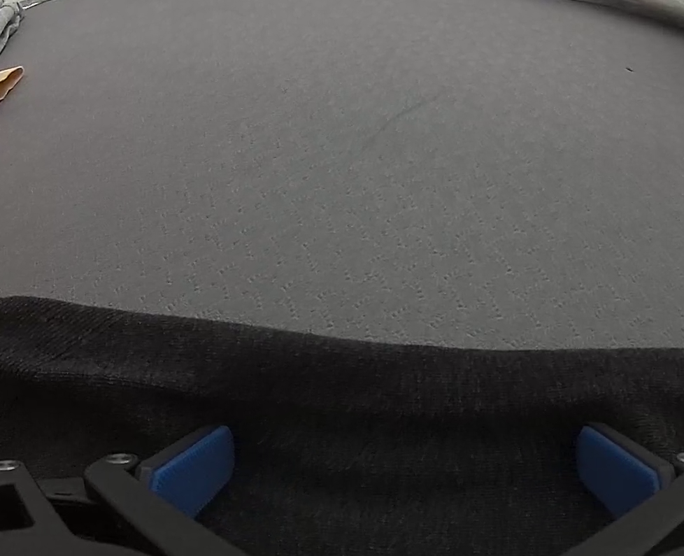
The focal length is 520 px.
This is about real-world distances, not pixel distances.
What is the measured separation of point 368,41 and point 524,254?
164 millimetres

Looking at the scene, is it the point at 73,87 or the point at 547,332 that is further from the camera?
the point at 73,87

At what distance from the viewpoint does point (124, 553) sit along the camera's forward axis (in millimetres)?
63

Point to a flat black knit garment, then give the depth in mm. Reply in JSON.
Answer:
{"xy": [405, 391], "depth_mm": 137}

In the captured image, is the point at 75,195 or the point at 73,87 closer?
the point at 75,195

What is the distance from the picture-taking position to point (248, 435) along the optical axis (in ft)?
0.46

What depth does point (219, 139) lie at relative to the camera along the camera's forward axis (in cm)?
23.9

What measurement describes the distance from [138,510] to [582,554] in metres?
0.07

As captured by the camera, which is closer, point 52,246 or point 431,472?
point 431,472

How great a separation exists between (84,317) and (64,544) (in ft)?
0.33

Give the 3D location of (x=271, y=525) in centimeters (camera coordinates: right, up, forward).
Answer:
(-2.0, -6.6, 12.8)

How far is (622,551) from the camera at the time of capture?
60 millimetres

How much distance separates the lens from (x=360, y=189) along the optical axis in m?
0.21

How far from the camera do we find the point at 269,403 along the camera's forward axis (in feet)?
0.46

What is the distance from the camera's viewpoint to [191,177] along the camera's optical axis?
22.6cm

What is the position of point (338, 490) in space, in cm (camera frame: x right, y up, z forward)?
(-0.2, -5.7, 13.2)

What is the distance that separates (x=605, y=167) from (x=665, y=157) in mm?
37

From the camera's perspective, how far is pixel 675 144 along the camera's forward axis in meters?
0.21

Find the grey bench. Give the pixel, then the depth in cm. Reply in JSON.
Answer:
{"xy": [405, 145], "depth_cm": 22.2}
